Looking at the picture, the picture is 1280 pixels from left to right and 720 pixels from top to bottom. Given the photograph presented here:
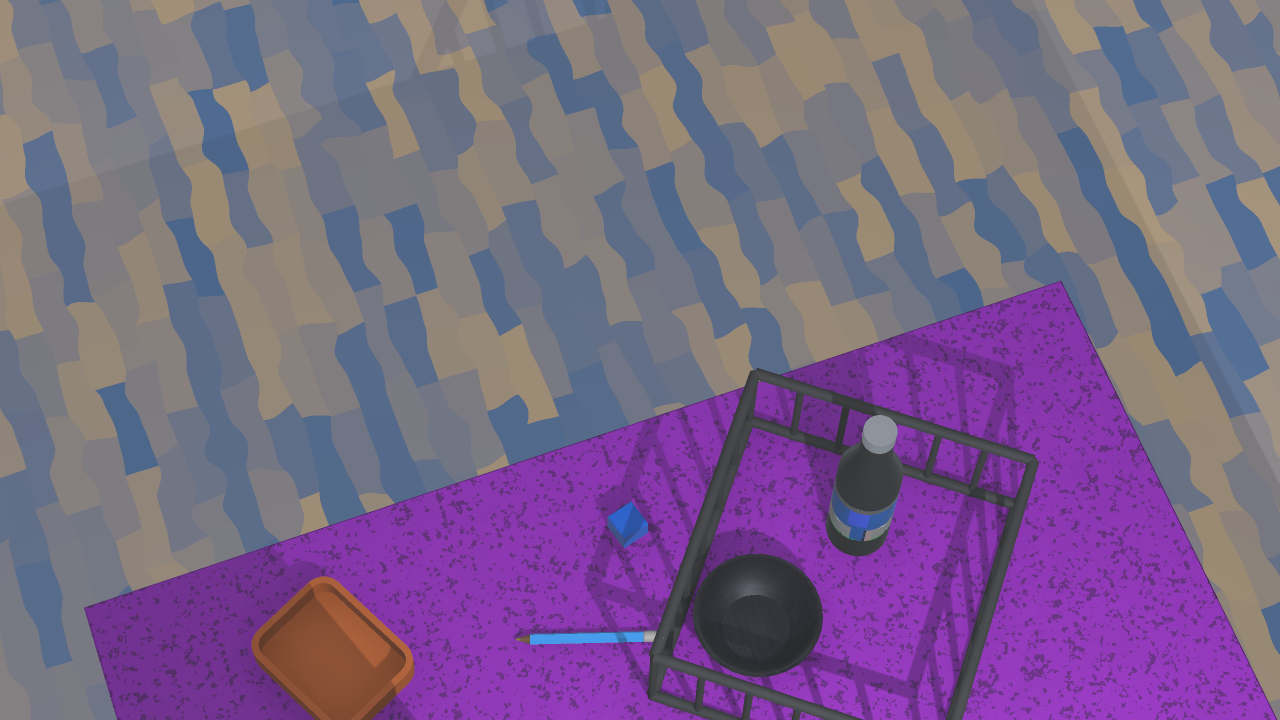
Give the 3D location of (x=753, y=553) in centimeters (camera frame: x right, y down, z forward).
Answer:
(10.8, 18.5, 246.5)

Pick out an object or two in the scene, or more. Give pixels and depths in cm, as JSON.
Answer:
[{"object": "bottle", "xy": [866, 490], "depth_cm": 233.0}, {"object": "tray", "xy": [333, 654], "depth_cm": 241.3}]

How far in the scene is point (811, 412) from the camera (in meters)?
2.528

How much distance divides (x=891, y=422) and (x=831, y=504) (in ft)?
0.564

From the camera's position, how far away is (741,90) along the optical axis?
3519 mm

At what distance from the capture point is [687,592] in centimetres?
240.7

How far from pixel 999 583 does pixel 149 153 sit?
5.180ft

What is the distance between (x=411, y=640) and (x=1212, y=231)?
4.829 feet

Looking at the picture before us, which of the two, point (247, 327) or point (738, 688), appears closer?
point (738, 688)

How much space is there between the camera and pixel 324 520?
3244mm

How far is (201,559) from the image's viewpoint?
126.74 inches

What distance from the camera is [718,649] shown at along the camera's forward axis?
7.903 ft

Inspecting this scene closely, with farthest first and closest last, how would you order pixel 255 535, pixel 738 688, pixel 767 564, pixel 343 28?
pixel 343 28 > pixel 255 535 > pixel 767 564 > pixel 738 688

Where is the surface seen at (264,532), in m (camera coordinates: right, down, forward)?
(-0.471, 0.216, 3.236)

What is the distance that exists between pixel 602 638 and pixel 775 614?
165 millimetres

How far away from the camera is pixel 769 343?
335.7 centimetres

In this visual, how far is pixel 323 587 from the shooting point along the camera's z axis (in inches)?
95.63
